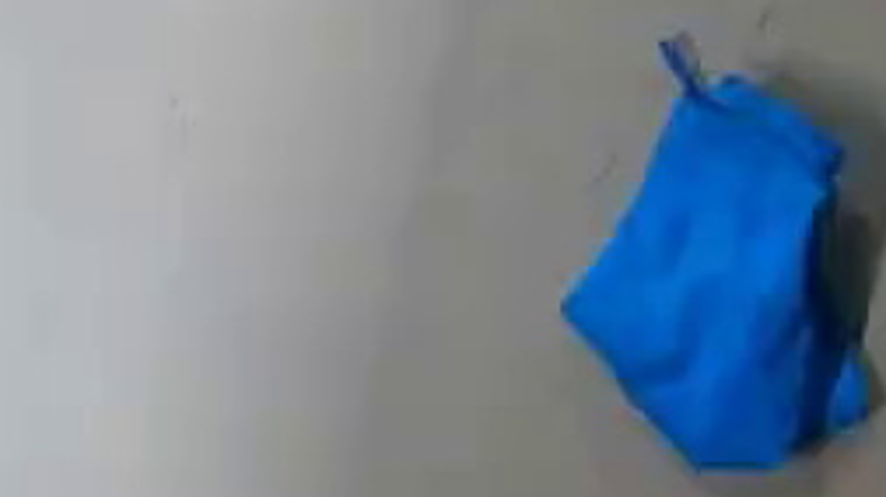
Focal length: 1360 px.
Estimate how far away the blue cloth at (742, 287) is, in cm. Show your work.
Physical size ≈ 15.0 cm
Edge pixels: (680, 449), (807, 119)
Apparent size = √((807 − 680)² + (449 − 119)²) = 354 px
Distance from the camera = focal length × physical size ÷ apparent size = 1360 × 15.0 ÷ 354 = 57.6 cm
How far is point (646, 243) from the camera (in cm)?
58.8
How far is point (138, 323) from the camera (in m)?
0.63
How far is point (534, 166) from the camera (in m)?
0.61
